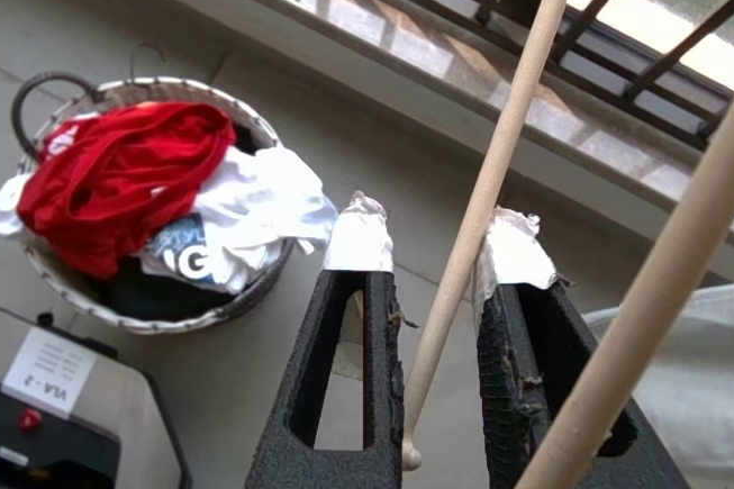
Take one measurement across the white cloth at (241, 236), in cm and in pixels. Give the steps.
Actual size: about 21.9 cm
Edge pixels: (199, 286), (305, 163)
Apparent size = sqrt((305 - 199)^2 + (286 - 163)^2) = 162 px
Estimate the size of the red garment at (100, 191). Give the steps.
Actual size: about 25.4 cm
Edge pixels: (49, 243), (188, 104)
Apparent size = sqrt((188 - 49)^2 + (243 - 104)^2) = 197 px
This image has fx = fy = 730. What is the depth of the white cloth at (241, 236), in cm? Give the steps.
Distance = focal length * actual size / apparent size = 730 * 21.9 / 162 = 98.7 cm
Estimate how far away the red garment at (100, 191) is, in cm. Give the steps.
Distance = focal length * actual size / apparent size = 730 * 25.4 / 197 = 94.1 cm
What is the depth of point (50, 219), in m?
0.897
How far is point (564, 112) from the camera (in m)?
1.155
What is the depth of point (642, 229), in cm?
131.3
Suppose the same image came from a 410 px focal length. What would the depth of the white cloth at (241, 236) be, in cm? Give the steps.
Distance = focal length * actual size / apparent size = 410 * 21.9 / 162 = 55.4 cm
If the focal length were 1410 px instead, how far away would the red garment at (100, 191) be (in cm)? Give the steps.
Distance = focal length * actual size / apparent size = 1410 * 25.4 / 197 = 181.8 cm
